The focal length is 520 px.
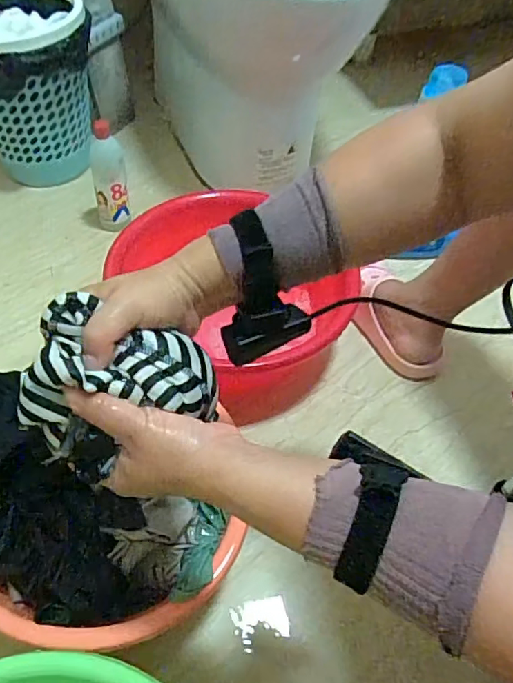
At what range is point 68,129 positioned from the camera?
986mm

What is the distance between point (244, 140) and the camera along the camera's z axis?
4.308ft

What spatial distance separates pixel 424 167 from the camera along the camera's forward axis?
0.391m

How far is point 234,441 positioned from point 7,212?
877 millimetres

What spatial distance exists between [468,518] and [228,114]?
45.06 inches

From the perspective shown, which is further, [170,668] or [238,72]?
[238,72]

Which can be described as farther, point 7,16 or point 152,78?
point 152,78

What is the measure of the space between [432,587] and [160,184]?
0.995 metres

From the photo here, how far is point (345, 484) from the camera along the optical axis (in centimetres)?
31.5

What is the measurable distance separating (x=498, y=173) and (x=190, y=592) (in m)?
0.434

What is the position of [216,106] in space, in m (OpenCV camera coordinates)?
(-0.108, -0.518, 1.220)

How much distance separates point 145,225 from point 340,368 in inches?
15.22

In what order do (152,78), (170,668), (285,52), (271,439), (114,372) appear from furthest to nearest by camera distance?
(152,78), (285,52), (271,439), (170,668), (114,372)

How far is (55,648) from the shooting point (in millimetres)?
436

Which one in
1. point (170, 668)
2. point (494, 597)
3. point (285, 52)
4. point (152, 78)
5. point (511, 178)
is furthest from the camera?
point (152, 78)

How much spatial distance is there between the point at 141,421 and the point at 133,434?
0.036 feet

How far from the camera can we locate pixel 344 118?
1.251 m

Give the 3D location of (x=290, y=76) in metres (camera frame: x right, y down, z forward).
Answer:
(0.040, -0.422, 0.905)

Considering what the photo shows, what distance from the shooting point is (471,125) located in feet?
1.243

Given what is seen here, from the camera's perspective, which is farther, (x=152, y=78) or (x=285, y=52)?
(x=152, y=78)

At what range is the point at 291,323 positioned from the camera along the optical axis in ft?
1.421

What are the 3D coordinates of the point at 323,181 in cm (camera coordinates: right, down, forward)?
(4.1, -11.1, 39.3)

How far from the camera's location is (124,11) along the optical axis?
1.094 meters
